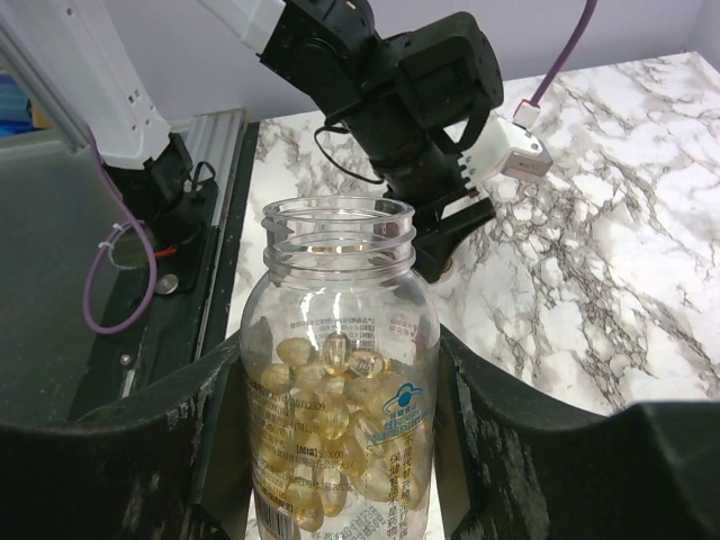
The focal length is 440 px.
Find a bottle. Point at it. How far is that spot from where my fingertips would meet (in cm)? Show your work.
Where the fingertips would meet: at (344, 330), depth ≈ 14.9 cm
Bottle: at (341, 326), depth ≈ 9.3 cm
Forward = object depth - fingertip depth = 9.3 - 14.9 = -5.6 cm
Right of the fingertips ≈ 0.2 cm
Down from the fingertips ≈ -0.8 cm
Distance = √(forward² + right² + down²) = √((-5.6)² + 0.2² + (-0.8)²) = 5.7 cm
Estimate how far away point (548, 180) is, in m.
0.564
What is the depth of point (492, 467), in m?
0.071
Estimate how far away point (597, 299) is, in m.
0.452
